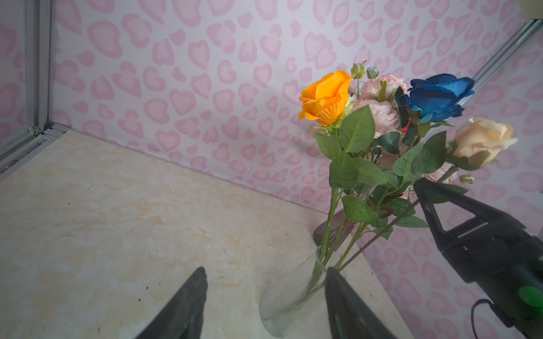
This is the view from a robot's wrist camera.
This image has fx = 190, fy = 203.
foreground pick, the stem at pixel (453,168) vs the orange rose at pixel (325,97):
The orange rose.
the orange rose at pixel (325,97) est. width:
5.4 cm.
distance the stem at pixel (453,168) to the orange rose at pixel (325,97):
20.6 cm.
